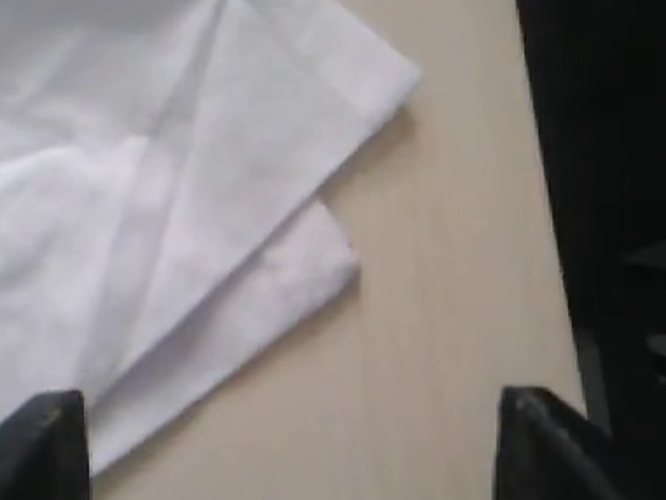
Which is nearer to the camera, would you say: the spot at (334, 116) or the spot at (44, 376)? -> Of the two, the spot at (334, 116) and the spot at (44, 376), the one nearest the camera is the spot at (44, 376).
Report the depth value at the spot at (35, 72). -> The spot at (35, 72) is at a depth of 20.2 centimetres.
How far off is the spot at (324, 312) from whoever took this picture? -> In camera coordinates, the spot at (324, 312) has a depth of 21.2 centimetres.
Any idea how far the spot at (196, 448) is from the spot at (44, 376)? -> A string stretched from the spot at (196, 448) to the spot at (44, 376) would measure 3.8 centimetres.
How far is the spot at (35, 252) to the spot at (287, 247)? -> As the crow flies, the spot at (35, 252) to the spot at (287, 247) is 5.9 centimetres.
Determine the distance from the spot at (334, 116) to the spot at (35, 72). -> A straight line from the spot at (334, 116) to the spot at (35, 72) would be 7.5 centimetres long.
